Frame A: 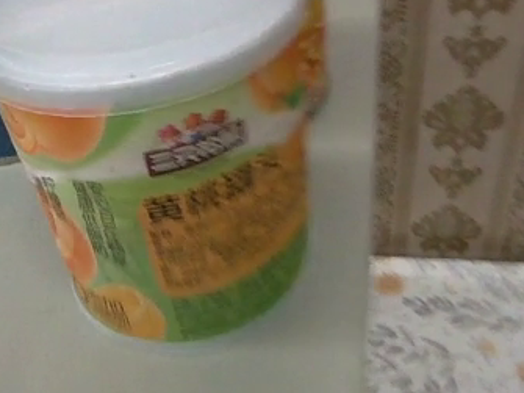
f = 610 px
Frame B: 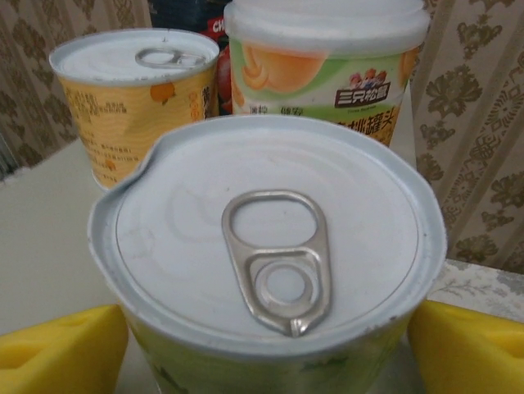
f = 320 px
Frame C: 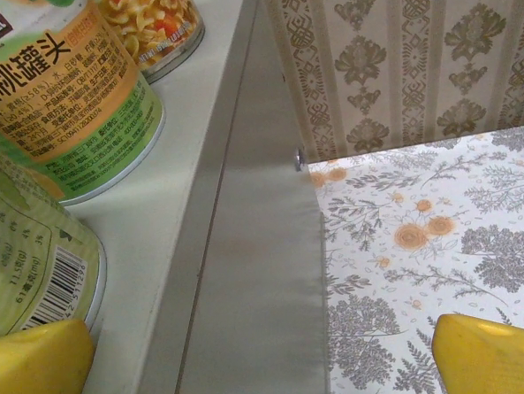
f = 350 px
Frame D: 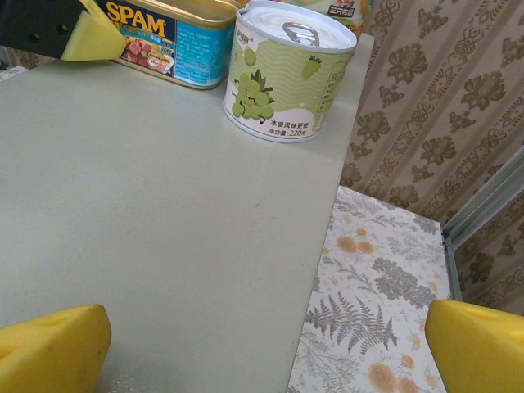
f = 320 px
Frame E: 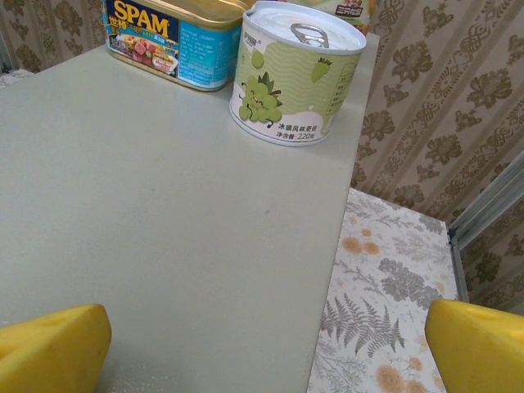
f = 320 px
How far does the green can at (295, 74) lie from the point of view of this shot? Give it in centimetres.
17.2cm.
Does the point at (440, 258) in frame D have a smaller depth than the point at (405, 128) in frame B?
Nope.
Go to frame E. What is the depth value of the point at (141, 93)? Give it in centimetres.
21.0cm.
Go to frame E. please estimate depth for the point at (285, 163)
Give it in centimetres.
19.1cm.
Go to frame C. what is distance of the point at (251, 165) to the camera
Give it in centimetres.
19.6cm.
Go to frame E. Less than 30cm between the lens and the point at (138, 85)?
Yep.
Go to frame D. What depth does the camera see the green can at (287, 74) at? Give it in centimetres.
17.7cm.
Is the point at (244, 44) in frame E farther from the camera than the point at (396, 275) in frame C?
Nope.
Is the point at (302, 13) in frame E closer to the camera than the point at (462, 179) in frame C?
Yep.
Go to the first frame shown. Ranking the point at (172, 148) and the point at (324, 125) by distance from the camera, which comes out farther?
The point at (324, 125).
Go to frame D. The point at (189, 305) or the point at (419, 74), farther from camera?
The point at (419, 74).
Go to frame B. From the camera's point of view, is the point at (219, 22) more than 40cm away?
Nope.
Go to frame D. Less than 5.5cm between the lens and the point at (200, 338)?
Nope.
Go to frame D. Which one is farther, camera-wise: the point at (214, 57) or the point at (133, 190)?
The point at (214, 57).
